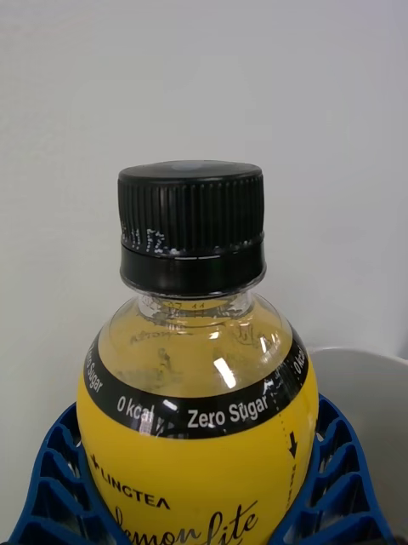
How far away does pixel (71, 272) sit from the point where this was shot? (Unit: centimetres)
20.3 centimetres
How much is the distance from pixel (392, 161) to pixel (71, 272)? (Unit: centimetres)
35.9 centimetres
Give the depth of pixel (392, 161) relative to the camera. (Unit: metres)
0.370 metres
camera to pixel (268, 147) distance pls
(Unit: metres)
0.277 metres
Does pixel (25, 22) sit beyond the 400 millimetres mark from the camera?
No
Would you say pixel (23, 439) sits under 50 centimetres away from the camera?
Yes
